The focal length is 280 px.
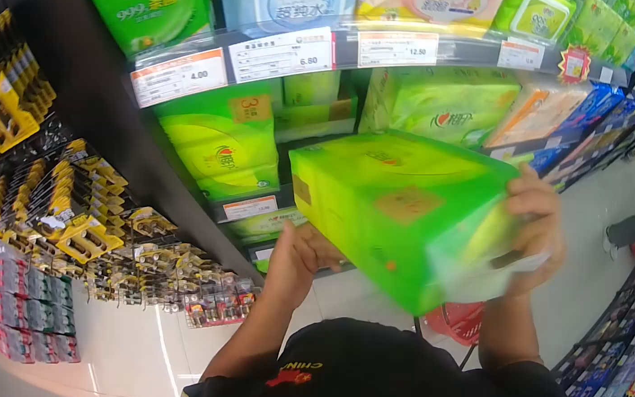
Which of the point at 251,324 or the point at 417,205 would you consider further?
the point at 251,324

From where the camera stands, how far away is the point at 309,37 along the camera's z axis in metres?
0.220

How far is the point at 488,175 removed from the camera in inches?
9.00

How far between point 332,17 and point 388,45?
64 millimetres

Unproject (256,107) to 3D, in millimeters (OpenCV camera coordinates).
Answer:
(-70, -101, 296)

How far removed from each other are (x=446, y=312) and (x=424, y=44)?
1.176 meters

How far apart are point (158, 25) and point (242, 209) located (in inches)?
13.88

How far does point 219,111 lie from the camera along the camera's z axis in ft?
0.925

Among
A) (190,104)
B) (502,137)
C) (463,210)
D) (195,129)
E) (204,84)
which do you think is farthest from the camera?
(502,137)

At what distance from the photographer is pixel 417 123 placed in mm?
415

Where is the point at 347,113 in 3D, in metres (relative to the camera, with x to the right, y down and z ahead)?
(0.054, -0.156, 0.489)

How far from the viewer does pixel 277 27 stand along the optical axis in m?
0.213

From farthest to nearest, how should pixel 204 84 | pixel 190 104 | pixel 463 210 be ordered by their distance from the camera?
pixel 190 104 > pixel 204 84 > pixel 463 210

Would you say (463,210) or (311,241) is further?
(311,241)

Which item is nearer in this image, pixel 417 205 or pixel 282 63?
pixel 417 205

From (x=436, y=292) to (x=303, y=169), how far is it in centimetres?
20.6

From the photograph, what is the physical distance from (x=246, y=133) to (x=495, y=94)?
0.404 metres

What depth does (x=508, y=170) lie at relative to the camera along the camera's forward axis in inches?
9.19

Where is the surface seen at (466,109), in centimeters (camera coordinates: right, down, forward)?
(25.2, -14.9, 40.7)

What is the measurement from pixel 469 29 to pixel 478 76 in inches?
5.78

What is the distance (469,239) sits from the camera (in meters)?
0.186

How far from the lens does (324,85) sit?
0.419 meters

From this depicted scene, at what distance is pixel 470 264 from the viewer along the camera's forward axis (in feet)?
0.627
